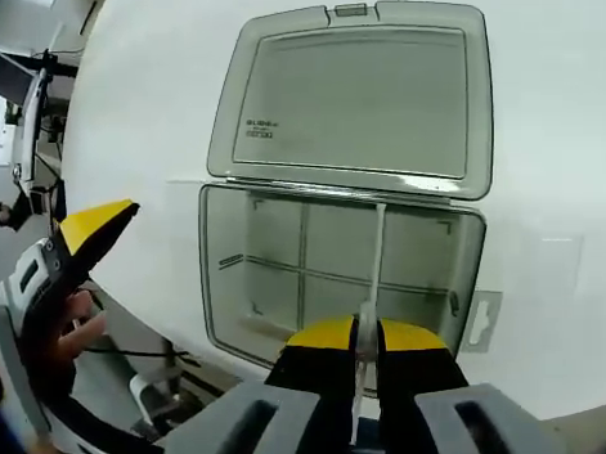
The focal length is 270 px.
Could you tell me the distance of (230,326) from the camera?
19.9 centimetres

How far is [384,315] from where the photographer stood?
0.569 feet

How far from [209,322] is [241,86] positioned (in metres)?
0.166

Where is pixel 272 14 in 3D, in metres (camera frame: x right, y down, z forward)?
(-0.030, -0.145, 0.146)

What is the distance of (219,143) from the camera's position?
16.7 centimetres

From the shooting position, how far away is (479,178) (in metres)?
0.108

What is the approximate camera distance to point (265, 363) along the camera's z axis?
166mm

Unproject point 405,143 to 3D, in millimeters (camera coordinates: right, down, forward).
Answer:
(58, -48, 142)

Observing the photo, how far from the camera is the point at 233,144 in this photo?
6.73 inches

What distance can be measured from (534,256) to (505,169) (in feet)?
0.204

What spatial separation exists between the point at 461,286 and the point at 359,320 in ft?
0.228

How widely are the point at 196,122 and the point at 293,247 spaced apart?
145mm

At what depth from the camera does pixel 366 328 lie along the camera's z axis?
0.104m

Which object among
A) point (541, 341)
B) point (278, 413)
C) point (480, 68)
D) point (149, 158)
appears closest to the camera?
point (278, 413)

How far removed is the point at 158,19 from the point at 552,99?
441mm

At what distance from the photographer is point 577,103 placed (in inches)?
3.72

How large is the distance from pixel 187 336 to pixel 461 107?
0.329 metres

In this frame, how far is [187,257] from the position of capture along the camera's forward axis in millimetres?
247

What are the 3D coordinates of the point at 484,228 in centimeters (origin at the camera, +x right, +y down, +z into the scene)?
(7.9, 0.2, 10.0)

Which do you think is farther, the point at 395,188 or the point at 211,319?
the point at 211,319

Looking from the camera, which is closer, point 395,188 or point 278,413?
point 278,413

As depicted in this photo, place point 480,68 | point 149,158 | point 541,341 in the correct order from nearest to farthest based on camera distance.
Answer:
point 480,68, point 541,341, point 149,158

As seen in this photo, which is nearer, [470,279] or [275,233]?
[470,279]
